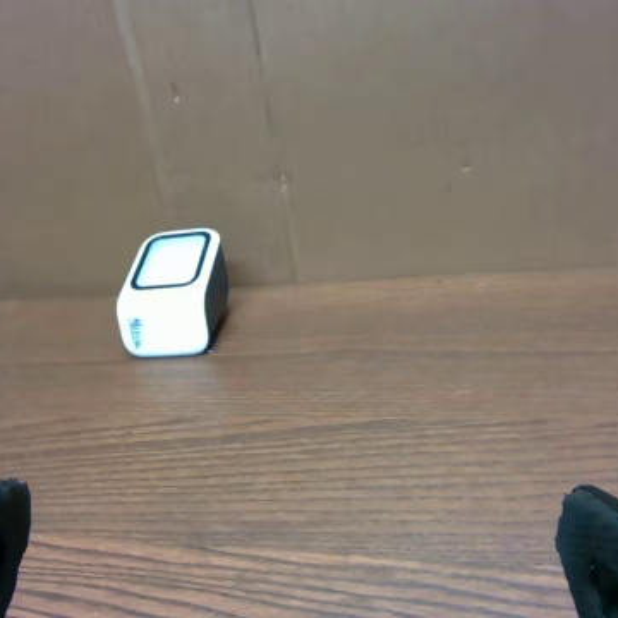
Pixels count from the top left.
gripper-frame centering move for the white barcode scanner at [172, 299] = Left 12 centimeters, down 14 centimeters
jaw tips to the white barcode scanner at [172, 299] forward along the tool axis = 40 centimeters
